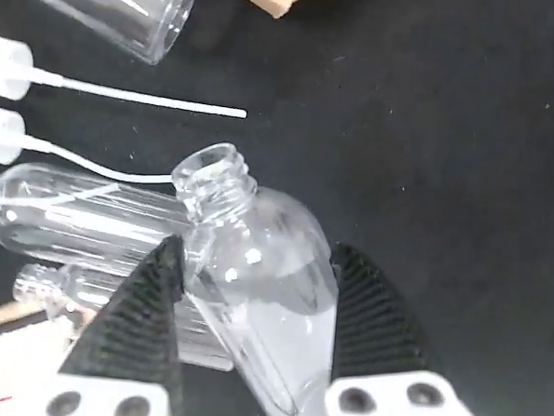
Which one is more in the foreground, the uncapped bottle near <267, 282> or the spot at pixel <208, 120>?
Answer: The uncapped bottle near <267, 282>
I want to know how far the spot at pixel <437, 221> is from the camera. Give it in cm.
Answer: 22.5 centimetres
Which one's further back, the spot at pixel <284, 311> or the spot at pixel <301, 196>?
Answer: The spot at pixel <301, 196>
